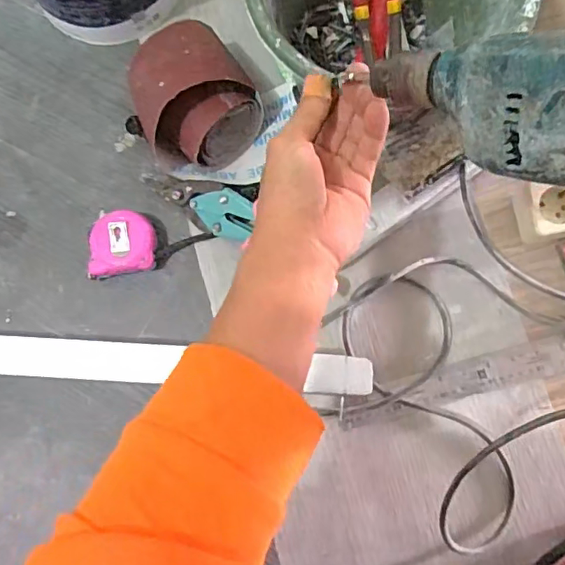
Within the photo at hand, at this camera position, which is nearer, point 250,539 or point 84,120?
point 250,539

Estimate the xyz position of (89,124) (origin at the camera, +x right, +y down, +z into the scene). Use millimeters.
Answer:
(-215, -175, 604)

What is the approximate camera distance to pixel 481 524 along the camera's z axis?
525 millimetres

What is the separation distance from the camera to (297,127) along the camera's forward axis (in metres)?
0.36

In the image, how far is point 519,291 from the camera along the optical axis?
22.14 inches

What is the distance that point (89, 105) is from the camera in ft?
1.99

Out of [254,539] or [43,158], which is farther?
[43,158]

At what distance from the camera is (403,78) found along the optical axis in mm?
321

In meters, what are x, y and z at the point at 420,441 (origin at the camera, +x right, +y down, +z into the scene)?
(0.138, 0.158, 0.541)

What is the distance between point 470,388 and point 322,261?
0.29 metres

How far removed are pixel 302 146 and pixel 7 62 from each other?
44.7 centimetres

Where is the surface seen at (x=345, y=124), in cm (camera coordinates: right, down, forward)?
(4.5, -11.3, 38.8)

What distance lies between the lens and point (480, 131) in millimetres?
288

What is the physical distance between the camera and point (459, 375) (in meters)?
0.55

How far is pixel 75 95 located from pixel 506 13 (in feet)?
1.47

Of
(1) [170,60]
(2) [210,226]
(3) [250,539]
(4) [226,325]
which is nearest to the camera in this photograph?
(3) [250,539]

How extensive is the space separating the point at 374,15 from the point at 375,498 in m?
0.48

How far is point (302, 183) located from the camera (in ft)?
1.14

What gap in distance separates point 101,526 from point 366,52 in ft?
1.57

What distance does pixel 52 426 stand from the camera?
21.75 inches

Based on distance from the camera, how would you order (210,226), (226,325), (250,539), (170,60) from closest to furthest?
(250,539), (226,325), (170,60), (210,226)

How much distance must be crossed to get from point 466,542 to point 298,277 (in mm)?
356

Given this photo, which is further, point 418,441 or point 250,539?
point 418,441
